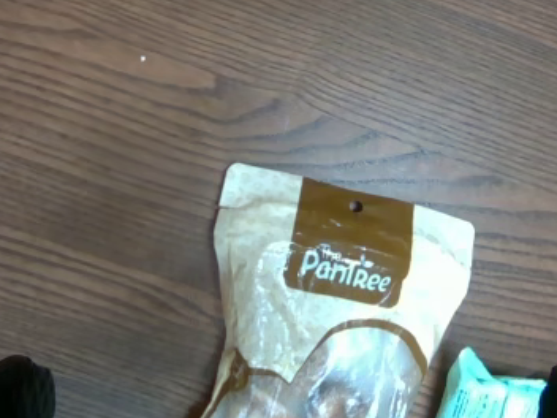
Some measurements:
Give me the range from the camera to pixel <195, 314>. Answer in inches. approximately 11.9 inches
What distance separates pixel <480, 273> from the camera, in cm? approximately 31.4 centimeters
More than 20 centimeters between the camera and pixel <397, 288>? yes
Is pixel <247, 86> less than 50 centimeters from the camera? yes
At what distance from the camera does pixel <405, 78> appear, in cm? approximately 31.4 centimeters
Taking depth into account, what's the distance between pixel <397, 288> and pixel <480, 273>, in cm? approximately 6.4 centimeters
